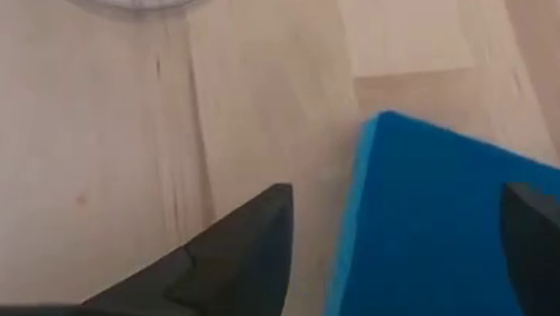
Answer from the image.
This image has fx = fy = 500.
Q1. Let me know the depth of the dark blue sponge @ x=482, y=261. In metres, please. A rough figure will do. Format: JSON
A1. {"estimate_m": 0.14}

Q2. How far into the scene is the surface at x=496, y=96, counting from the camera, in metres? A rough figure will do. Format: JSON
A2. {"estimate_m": 0.16}

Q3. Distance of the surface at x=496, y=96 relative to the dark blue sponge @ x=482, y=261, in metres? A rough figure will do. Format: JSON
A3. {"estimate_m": 0.06}

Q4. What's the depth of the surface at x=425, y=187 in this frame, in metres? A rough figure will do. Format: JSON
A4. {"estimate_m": 0.14}

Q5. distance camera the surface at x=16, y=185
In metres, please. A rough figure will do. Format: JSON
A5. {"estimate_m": 0.13}

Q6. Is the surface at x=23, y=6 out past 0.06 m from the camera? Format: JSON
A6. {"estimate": true}

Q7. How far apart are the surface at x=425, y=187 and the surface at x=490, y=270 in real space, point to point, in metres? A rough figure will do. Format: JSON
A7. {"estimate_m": 0.03}

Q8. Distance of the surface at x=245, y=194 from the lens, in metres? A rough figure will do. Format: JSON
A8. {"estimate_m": 0.14}

